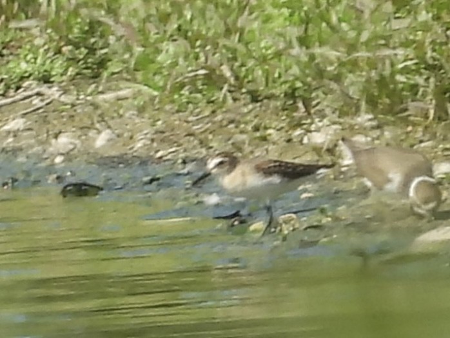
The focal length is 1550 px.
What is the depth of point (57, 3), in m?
1.722
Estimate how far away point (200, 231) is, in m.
1.566
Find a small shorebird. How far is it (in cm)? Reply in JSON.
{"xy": [258, 178], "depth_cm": 158.9}
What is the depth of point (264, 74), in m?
1.673
